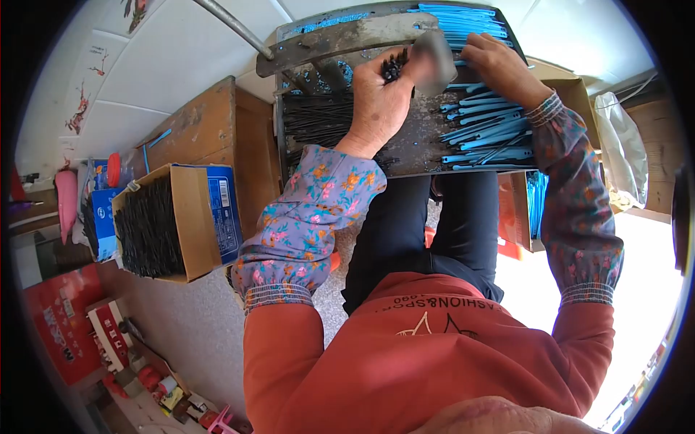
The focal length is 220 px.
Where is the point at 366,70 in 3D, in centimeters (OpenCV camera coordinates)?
(1.6, -14.1, 17.9)

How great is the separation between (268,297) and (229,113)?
0.397 meters

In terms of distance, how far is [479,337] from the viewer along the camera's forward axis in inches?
7.05

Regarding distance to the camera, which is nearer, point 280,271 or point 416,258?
point 280,271

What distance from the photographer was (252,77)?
462mm

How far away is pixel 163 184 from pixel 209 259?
0.155 metres

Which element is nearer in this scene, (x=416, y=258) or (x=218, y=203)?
(x=218, y=203)

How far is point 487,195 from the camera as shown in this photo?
0.365 m

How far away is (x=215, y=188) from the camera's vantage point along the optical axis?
0.351 metres

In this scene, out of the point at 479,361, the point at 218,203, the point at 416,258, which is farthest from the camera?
the point at 416,258

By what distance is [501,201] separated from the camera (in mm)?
516

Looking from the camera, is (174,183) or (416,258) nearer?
(174,183)

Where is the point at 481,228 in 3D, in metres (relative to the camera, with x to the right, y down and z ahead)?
(0.258, 0.019, 0.382)

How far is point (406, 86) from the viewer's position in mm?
179

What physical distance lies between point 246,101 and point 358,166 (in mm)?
463

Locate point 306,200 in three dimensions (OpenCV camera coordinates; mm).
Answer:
(-45, -19, 228)

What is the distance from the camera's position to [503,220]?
522 millimetres

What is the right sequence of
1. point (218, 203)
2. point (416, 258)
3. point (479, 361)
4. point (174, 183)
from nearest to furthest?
point (479, 361), point (174, 183), point (218, 203), point (416, 258)

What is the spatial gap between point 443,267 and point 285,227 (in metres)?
0.304

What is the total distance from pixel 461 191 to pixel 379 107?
0.272 metres

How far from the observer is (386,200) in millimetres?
427

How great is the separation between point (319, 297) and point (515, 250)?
0.921 m

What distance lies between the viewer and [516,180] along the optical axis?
1.357ft
